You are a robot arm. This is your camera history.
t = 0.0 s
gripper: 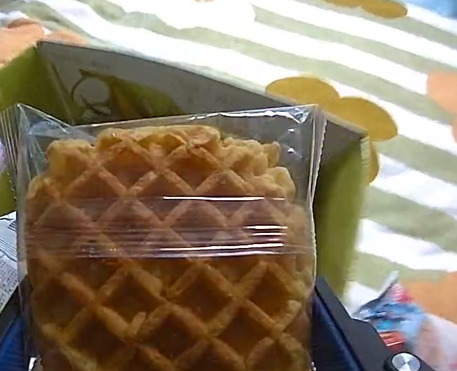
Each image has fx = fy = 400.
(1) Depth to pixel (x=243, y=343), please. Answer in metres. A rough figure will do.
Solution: approx. 0.09 metres
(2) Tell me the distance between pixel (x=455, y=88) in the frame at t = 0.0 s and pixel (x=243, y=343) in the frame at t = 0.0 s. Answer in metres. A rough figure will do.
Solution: approx. 0.84 metres
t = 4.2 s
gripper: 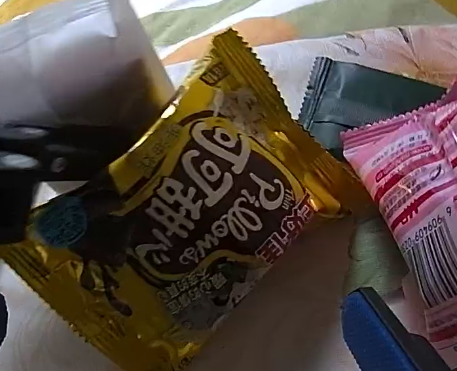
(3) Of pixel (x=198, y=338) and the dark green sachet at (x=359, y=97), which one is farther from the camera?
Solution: the dark green sachet at (x=359, y=97)
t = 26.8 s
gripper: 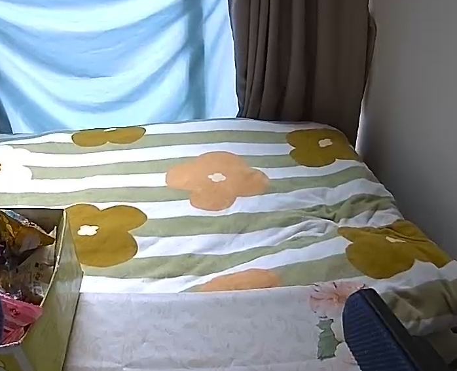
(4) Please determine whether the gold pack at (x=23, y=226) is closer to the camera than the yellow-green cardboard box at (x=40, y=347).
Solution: no
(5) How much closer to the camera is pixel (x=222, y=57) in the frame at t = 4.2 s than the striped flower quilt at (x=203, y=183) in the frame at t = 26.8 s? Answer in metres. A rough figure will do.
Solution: 0.98 metres
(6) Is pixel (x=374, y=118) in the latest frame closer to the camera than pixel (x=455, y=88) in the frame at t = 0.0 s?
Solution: no
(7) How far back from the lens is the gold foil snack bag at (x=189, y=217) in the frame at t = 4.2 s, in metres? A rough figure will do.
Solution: approx. 0.11 metres
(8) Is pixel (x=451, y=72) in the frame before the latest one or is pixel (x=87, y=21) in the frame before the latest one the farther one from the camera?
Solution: pixel (x=451, y=72) in the frame before the latest one
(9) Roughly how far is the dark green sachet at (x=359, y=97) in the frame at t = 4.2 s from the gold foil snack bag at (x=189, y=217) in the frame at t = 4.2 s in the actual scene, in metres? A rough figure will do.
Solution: approx. 0.10 metres
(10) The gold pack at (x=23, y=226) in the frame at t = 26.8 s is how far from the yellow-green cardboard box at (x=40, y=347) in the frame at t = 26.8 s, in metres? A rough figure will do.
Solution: approx. 0.17 metres
